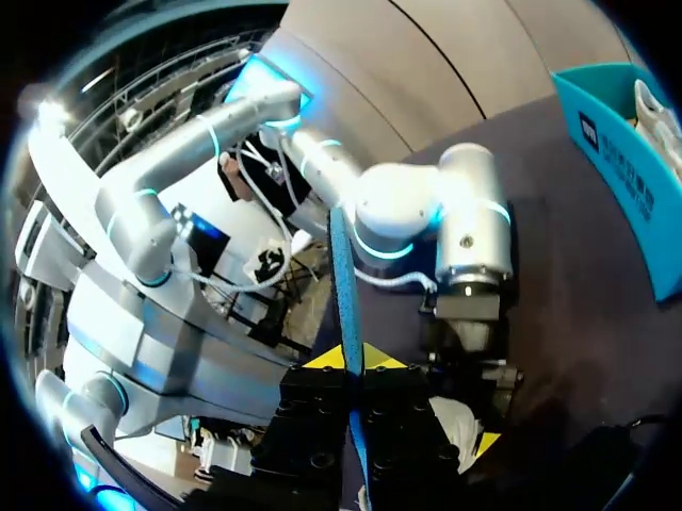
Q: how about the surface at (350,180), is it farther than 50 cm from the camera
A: Nope.
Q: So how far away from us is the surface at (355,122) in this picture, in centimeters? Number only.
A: 164.8
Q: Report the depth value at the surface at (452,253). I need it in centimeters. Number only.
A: 22.5
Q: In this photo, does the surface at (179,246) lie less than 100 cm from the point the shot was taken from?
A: Yep.
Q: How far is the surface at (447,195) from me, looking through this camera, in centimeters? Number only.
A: 24.8
